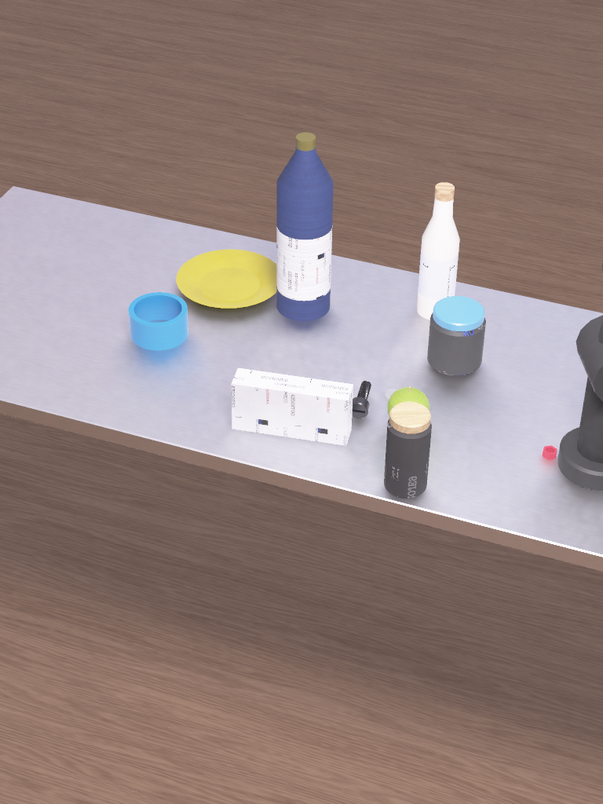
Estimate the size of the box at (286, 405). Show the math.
Physical size: about 17.6 cm
Edge pixels: (232, 398), (351, 415)
Size in pixels = sqrt((351 - 232)^2 + (415 - 398)^2) = 120 px
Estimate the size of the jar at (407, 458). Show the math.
Physical size: about 13.9 cm
Edge pixels: (405, 498), (411, 402)
Size in pixels = sqrt((411 - 405)^2 + (498 - 402)^2) = 96 px
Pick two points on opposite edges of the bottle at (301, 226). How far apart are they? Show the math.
Physical size: about 8.6 cm
Edge pixels: (276, 226), (331, 227)
Size in pixels = sqrt((331 - 276)^2 + (227 - 226)^2) = 55 px
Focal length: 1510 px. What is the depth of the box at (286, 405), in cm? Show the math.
Distance = focal length * physical size / size in pixels = 1510 * 17.6 / 120 = 221.5 cm
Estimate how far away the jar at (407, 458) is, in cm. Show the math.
Distance = focal length * physical size / size in pixels = 1510 * 13.9 / 96 = 218.6 cm
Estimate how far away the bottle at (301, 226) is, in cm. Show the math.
Distance = focal length * physical size / size in pixels = 1510 * 8.6 / 55 = 236.1 cm
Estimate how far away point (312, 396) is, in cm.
216.5
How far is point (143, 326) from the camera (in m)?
2.37
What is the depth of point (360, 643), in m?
3.00
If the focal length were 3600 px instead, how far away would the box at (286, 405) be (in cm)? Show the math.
Distance = focal length * physical size / size in pixels = 3600 * 17.6 / 120 = 528.0 cm
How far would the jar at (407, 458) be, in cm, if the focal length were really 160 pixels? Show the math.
Distance = focal length * physical size / size in pixels = 160 * 13.9 / 96 = 23.2 cm
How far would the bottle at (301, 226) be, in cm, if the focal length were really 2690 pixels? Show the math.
Distance = focal length * physical size / size in pixels = 2690 * 8.6 / 55 = 420.6 cm
